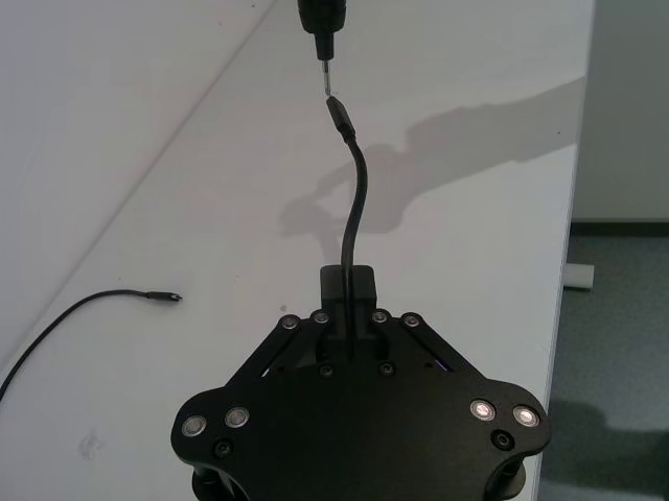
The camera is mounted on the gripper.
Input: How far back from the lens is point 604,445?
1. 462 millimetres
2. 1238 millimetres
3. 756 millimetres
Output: 3
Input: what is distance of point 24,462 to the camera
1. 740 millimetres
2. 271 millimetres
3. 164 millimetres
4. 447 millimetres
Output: 2
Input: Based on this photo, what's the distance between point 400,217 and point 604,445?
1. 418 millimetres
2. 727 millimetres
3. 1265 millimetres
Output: 2
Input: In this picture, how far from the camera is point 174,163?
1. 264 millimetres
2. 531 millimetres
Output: 2
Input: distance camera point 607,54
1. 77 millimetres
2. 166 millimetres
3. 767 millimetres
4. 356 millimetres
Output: 3
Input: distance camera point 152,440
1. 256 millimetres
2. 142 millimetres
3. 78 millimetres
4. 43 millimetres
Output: 1
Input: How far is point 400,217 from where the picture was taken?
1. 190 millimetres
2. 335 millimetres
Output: 2
